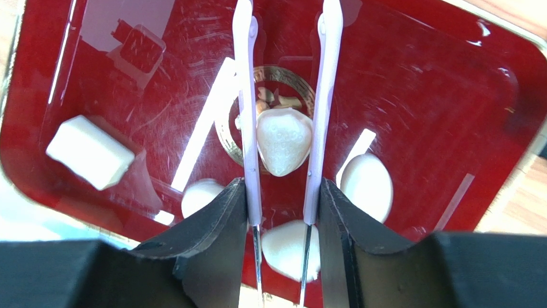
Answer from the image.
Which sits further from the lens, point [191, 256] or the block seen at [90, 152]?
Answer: The block seen at [90, 152].
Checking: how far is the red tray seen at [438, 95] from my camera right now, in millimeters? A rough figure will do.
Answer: 153 millimeters.
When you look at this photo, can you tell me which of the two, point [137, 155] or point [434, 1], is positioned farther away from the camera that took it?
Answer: Point [137, 155].
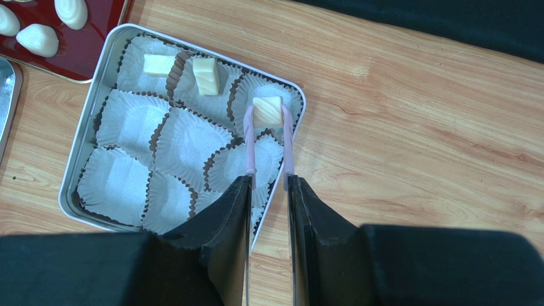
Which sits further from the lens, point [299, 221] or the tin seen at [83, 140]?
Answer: The tin seen at [83, 140].
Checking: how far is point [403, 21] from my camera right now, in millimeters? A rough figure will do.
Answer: 280 millimeters.
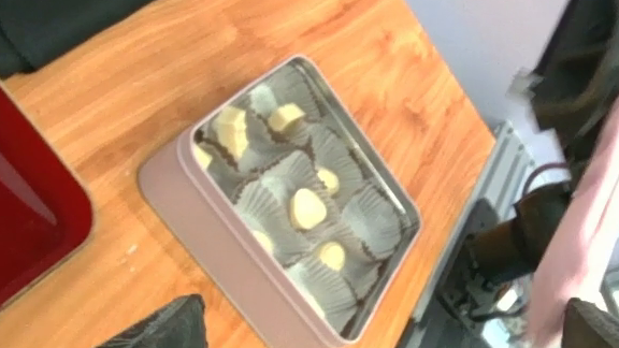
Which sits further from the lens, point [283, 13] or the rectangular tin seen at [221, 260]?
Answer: Point [283, 13].
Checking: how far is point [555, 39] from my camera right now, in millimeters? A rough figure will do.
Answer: 276 millimeters.
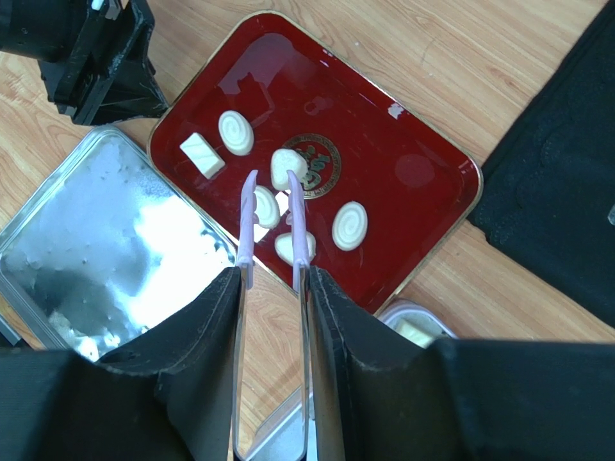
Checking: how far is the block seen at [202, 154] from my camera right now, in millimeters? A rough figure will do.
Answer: 339 millimeters.
